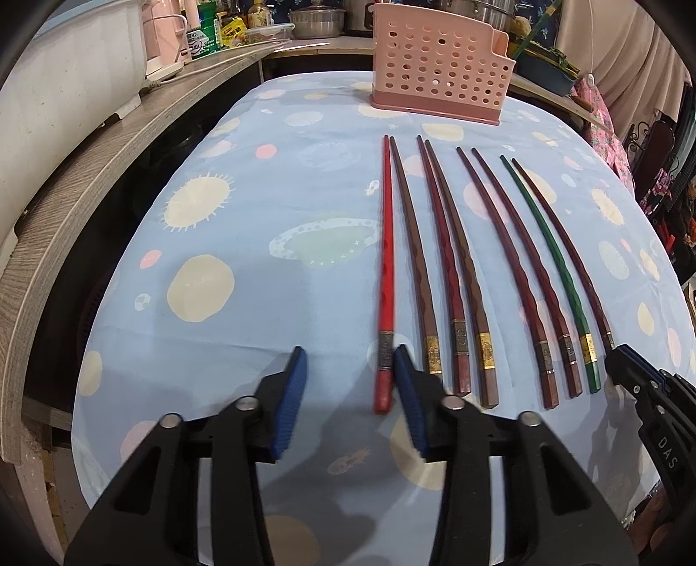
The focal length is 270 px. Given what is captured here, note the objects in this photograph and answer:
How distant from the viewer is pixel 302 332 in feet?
0.439

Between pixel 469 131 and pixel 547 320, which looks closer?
pixel 547 320

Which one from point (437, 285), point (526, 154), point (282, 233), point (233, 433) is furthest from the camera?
point (526, 154)

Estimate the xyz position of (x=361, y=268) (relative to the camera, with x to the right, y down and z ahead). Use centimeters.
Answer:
(0.7, -0.8, 15.4)

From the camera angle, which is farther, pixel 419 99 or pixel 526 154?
pixel 419 99

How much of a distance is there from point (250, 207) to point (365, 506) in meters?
0.199

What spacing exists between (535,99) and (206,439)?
970 millimetres

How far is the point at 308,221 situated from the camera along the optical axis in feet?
0.571

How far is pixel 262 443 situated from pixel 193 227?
0.550 feet

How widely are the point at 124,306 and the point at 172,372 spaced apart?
0.232 ft

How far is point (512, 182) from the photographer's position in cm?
20.8

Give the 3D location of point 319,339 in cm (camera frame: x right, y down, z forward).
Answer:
(-1.5, 2.9, 13.2)

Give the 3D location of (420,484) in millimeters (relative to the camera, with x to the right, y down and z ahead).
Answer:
(33, 92, 93)

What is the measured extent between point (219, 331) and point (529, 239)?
0.709 feet

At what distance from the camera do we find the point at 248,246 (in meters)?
0.163

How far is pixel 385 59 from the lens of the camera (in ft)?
0.763

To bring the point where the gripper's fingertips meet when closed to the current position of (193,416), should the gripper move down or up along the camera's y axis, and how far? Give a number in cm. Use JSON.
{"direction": "down", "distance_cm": 3.3}

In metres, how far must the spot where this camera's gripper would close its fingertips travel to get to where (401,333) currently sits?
0.029

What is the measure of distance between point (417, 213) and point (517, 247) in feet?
0.260

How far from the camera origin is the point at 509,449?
61 mm

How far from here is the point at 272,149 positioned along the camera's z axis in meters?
0.226

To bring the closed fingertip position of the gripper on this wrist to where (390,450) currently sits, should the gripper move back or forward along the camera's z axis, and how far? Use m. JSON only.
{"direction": "back", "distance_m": 0.027}

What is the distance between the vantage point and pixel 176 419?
62 mm

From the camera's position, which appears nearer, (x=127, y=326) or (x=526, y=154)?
(x=127, y=326)

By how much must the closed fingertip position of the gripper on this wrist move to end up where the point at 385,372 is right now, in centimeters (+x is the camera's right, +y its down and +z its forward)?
(1.8, 0.8, -0.8)

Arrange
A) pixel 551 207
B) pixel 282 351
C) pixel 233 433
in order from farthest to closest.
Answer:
pixel 551 207 → pixel 282 351 → pixel 233 433

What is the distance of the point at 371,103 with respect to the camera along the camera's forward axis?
0.291 meters
